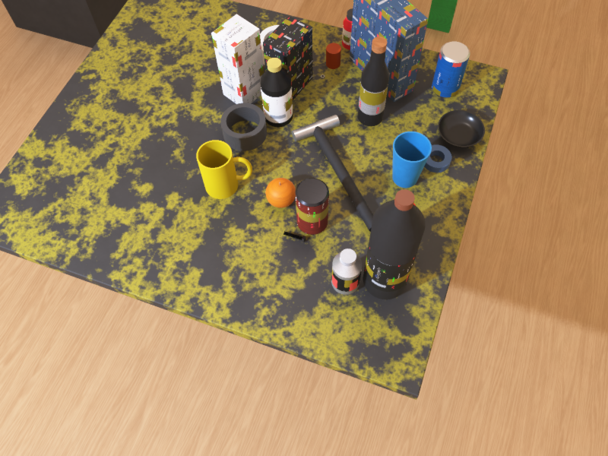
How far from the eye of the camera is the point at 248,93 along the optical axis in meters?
1.400

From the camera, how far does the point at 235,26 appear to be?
128.9cm

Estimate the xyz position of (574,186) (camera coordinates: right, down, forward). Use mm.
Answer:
(1042, -160, 2316)

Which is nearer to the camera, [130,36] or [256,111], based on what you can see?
[256,111]

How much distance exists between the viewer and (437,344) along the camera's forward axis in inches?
79.55

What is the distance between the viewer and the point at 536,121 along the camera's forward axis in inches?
97.37

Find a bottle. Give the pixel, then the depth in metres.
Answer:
[346, 272], 1.119 metres

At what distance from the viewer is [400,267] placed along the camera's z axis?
1.062 meters

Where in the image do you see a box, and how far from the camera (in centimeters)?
[292,52], 130.9 centimeters

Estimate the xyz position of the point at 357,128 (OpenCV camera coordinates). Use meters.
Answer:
(0.125, -0.232, 1.396)

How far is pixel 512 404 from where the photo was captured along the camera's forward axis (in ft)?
6.302

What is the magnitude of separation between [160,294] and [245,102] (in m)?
0.501

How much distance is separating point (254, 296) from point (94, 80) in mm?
714

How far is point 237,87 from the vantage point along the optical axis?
4.506 feet

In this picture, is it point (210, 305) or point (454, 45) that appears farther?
point (454, 45)

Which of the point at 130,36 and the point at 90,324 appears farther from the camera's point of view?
the point at 90,324

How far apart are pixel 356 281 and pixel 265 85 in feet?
1.548

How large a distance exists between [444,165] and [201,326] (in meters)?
1.107

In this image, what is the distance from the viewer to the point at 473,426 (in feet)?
6.200
